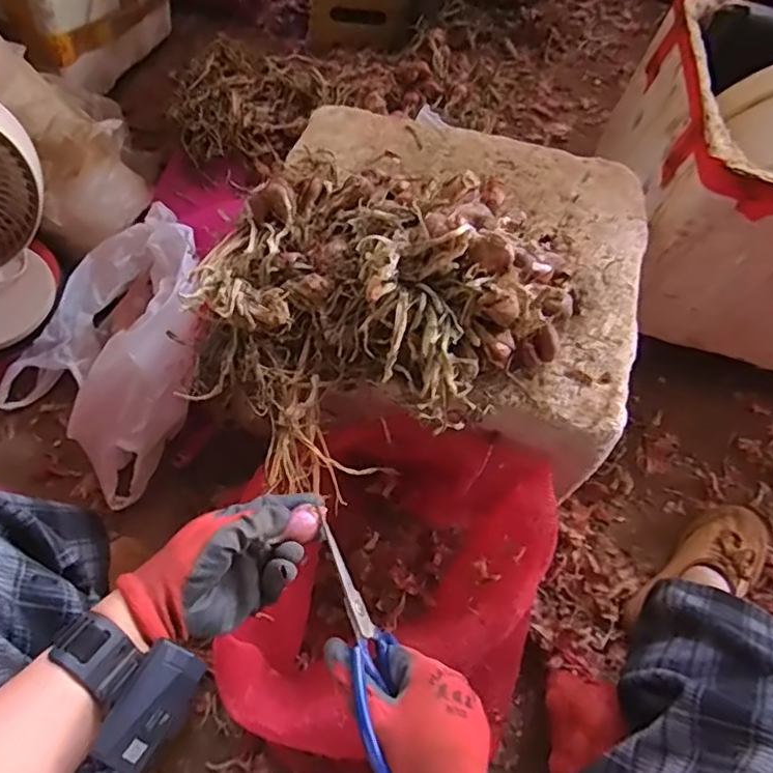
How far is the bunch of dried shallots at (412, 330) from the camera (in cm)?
59.3
